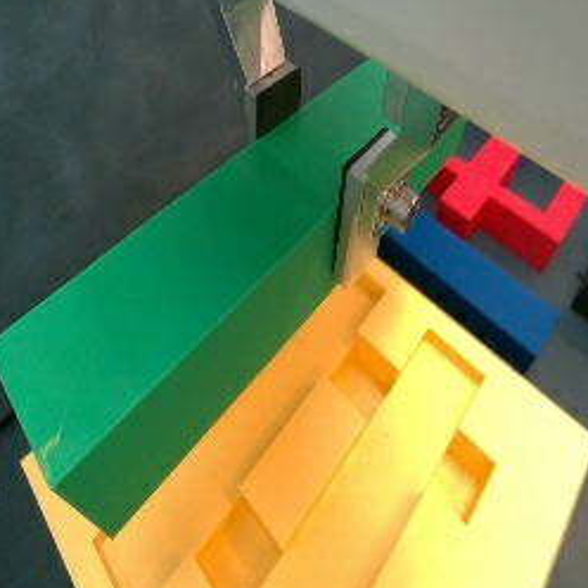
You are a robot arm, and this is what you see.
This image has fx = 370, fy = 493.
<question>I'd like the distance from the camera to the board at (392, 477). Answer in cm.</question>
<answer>20.9 centimetres.</answer>
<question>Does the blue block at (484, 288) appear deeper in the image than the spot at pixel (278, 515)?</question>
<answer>Yes.</answer>
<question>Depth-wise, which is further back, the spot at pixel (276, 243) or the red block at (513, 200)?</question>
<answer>The red block at (513, 200).</answer>
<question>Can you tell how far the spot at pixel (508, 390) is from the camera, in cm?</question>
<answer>22.1 centimetres.</answer>
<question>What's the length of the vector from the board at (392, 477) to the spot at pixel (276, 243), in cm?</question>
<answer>14.7 centimetres.</answer>
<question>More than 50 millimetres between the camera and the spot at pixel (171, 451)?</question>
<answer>Yes.</answer>
